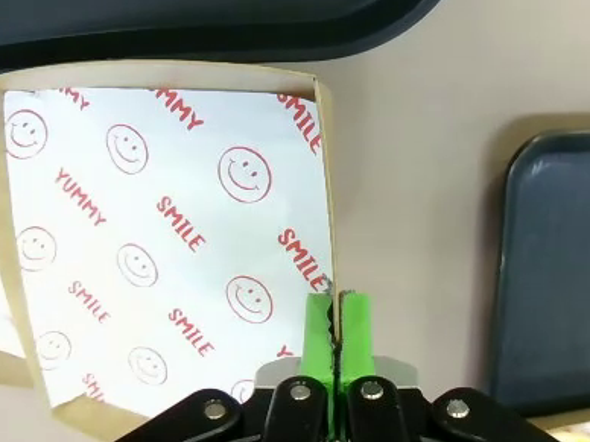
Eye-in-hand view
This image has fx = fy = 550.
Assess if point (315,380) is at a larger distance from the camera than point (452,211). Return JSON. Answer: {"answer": false}
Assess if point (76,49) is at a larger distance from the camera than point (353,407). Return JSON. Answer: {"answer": true}
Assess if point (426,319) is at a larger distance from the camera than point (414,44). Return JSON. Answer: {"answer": true}
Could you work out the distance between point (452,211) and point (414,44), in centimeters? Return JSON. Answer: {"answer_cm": 11}
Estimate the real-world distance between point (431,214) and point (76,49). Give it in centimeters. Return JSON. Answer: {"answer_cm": 24}
